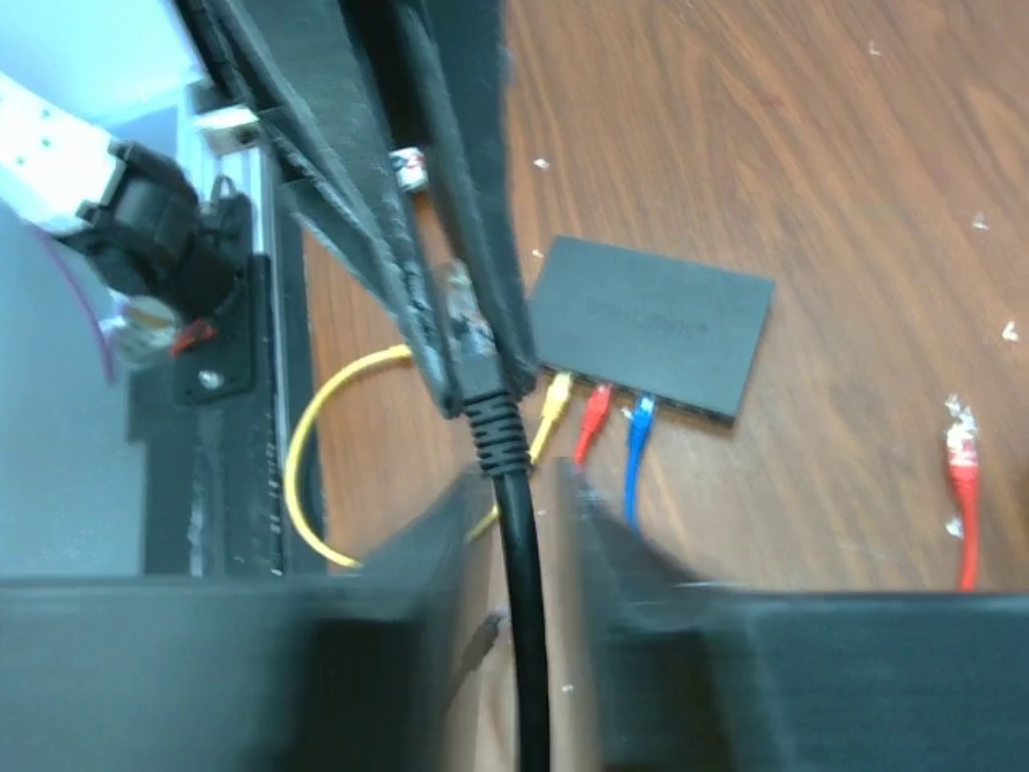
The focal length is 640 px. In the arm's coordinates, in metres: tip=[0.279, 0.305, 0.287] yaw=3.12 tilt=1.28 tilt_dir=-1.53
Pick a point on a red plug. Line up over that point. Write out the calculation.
Red plug: at (598, 406)
Spot straight below the gripper: (521, 471)
Error right in the picture ≈ -0.001 m
Error up in the picture ≈ 0.117 m
Picture right, in the arm's axes = (cos(yaw), sin(yaw)) = (cos(3.12), sin(3.12)) = (-1.000, 0.022)
Picture up, in the arm's axes = (-sin(yaw), cos(yaw)) = (-0.022, -1.000)
Move = error right × picture right + error up × picture up = -0.001 × (-1.000, 0.022) + 0.117 × (-0.022, -1.000) = (-0.002, -0.117) m
Goal = tip + move = (0.279, 0.305) + (-0.002, -0.117) = (0.277, 0.188) m
Length of the move = √((-0.002)² + (-0.117)²) = 0.117 m
Lined up already (within 0.02 m)? 0.117 ≥ 0.02, so no
